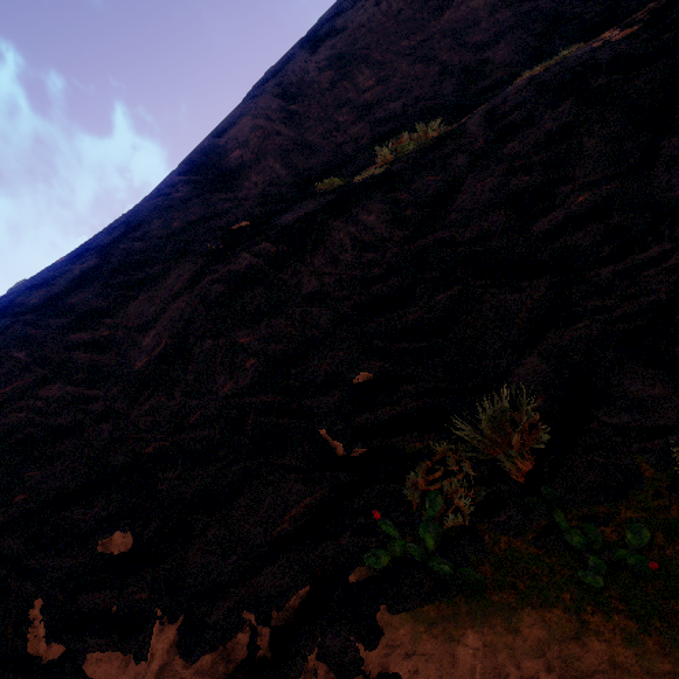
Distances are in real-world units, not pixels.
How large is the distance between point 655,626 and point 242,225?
7.43m

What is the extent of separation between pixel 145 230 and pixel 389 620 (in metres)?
8.28

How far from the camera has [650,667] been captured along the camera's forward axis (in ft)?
7.45

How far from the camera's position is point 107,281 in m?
7.64

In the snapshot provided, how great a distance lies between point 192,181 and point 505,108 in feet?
21.5

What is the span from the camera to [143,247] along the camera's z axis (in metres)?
8.21

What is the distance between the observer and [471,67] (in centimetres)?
953

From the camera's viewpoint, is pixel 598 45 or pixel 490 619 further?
pixel 598 45

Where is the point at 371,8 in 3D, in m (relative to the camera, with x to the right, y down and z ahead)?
(0.79, -8.60, 11.02)

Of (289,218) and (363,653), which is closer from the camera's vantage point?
(363,653)

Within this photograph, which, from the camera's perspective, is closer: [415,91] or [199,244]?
[199,244]

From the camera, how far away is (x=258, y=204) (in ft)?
28.5

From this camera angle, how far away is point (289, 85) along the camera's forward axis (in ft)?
35.2

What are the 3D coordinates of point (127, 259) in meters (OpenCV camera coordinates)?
(-4.09, -1.56, 8.01)

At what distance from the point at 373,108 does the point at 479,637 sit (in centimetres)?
1025

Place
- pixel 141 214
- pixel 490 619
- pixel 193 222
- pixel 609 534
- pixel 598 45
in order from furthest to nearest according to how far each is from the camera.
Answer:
pixel 141 214, pixel 193 222, pixel 598 45, pixel 609 534, pixel 490 619

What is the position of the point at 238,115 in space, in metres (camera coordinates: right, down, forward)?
(-2.56, -5.65, 10.53)

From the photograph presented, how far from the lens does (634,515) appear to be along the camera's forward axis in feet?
9.75

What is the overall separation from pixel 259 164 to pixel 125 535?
8.16m

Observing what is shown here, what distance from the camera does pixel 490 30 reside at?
9.70m

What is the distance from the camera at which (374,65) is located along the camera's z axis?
10.5m

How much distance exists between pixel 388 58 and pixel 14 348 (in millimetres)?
10213

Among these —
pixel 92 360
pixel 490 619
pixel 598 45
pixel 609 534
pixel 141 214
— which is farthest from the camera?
pixel 141 214
